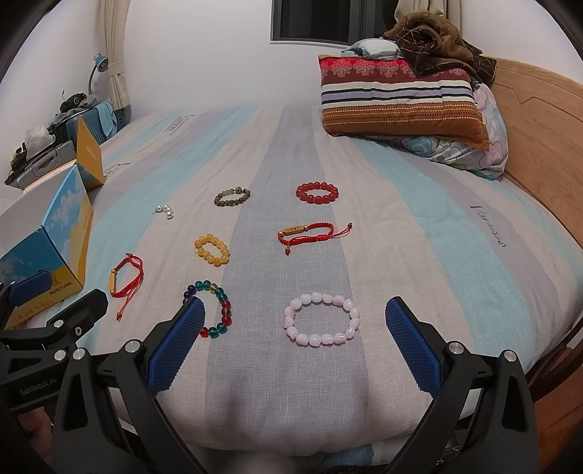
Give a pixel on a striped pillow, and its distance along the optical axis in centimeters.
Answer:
[401,98], 63.4 centimeters

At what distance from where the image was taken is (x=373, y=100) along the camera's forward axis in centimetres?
68.4

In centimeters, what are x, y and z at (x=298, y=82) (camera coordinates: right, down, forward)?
(0.2, -85.5, 102.4)

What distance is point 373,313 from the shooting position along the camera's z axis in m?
0.22

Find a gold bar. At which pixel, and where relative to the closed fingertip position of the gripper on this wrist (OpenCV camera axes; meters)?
(113,282), offset (-0.241, 0.021, 0.085)

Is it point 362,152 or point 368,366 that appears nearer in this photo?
point 368,366

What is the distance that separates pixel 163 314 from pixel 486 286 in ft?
1.38

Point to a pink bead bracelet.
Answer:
[321,319]

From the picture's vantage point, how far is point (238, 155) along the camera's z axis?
576mm

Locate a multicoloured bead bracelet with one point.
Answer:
[215,310]

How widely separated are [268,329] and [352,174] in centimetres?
40.4

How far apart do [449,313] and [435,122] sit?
0.68 meters

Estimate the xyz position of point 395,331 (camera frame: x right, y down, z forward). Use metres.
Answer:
(0.048, 0.047, 0.098)

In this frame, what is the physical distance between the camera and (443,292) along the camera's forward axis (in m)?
0.24

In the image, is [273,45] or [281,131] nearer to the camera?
[281,131]

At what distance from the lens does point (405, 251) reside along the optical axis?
0.959 feet

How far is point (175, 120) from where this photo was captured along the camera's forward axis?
0.94 meters

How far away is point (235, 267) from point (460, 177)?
27.63 inches

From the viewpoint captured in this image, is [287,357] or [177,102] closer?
[287,357]

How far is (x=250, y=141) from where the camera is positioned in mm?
689

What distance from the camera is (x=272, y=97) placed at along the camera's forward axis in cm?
108.0
